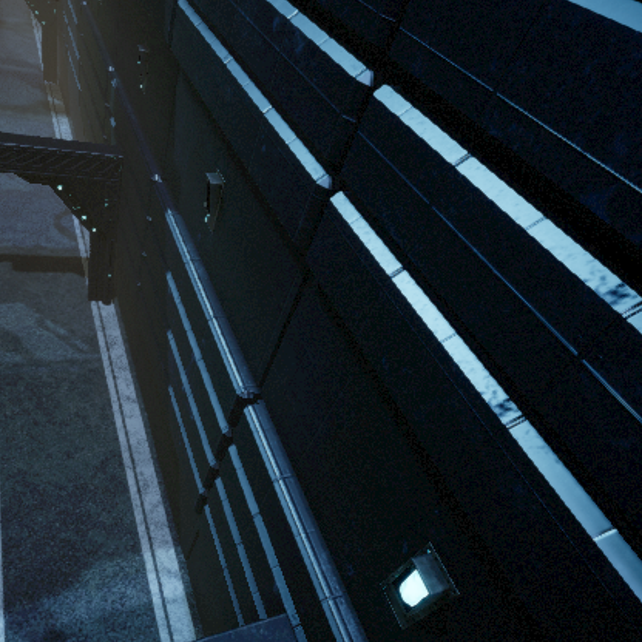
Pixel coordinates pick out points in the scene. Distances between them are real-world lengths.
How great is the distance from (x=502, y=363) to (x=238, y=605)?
624 cm

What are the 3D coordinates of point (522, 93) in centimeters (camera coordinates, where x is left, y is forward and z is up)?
(-111, 320, 127)

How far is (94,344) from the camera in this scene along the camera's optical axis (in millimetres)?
14025

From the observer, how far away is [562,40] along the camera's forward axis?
3014mm

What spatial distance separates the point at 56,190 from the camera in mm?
12678

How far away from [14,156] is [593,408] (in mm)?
13178

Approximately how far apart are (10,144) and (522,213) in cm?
1226

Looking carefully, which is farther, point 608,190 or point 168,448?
point 168,448

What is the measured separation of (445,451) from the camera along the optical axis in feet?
11.9

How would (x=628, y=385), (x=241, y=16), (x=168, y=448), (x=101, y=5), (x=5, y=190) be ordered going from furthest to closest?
(x=5, y=190) > (x=101, y=5) > (x=168, y=448) > (x=241, y=16) > (x=628, y=385)

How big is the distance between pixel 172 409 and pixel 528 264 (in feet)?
27.1

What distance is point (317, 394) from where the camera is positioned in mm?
5472

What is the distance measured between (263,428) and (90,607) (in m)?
6.27

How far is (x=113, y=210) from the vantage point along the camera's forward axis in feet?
44.3

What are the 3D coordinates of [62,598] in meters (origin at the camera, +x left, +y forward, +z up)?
(5.20, 8.74, -5.58)

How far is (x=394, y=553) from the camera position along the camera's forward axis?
14.4ft

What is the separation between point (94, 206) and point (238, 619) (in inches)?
434

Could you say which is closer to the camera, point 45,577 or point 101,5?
point 45,577

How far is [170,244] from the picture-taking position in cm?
944

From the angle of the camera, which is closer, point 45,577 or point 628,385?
point 628,385

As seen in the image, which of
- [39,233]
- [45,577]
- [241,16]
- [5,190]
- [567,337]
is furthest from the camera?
[5,190]

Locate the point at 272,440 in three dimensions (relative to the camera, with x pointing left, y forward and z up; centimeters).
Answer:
(66, 635, -159)

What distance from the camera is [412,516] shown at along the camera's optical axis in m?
4.20
